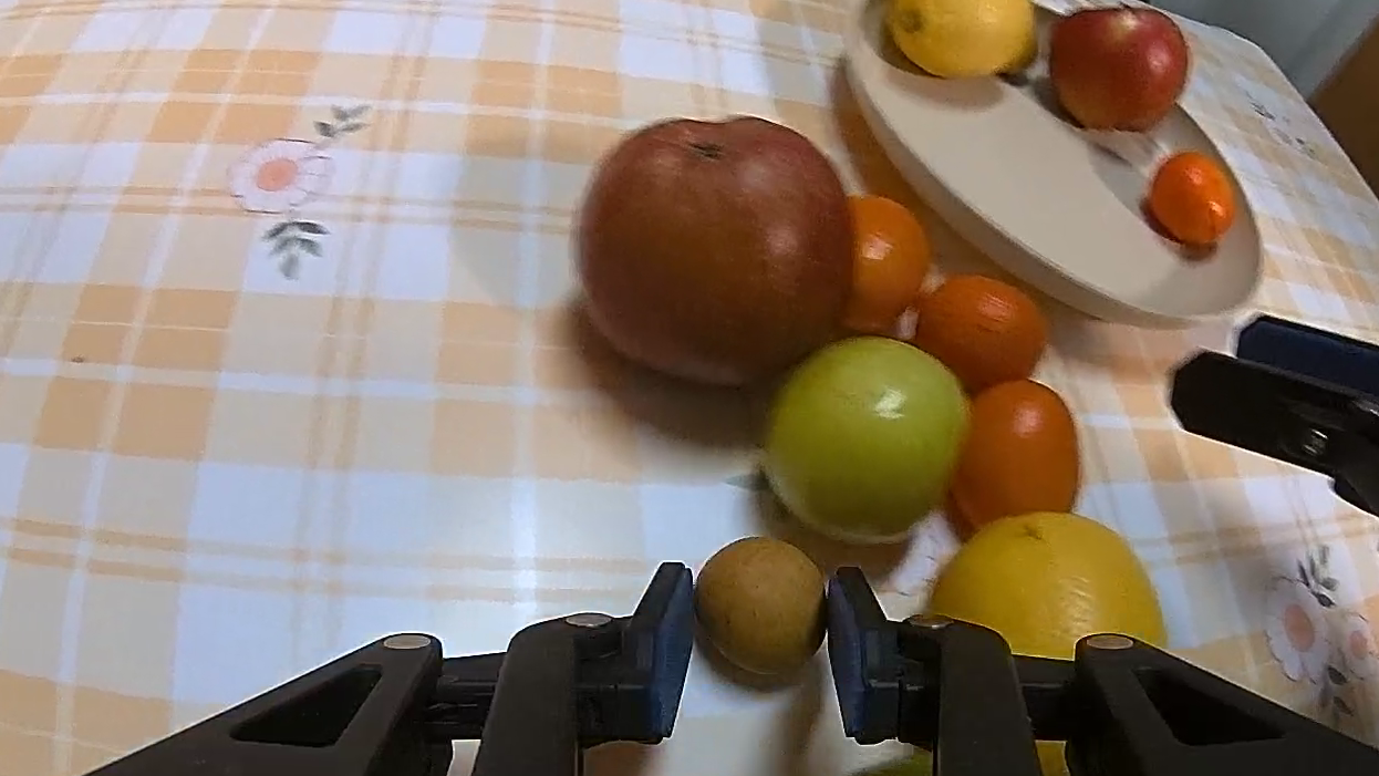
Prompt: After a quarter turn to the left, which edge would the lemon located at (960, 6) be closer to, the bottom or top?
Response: Top

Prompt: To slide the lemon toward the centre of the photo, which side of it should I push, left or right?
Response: Right

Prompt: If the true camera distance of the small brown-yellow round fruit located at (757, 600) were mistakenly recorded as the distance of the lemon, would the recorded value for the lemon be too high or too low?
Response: Too low

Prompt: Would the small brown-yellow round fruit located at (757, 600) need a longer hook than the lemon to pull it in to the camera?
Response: No

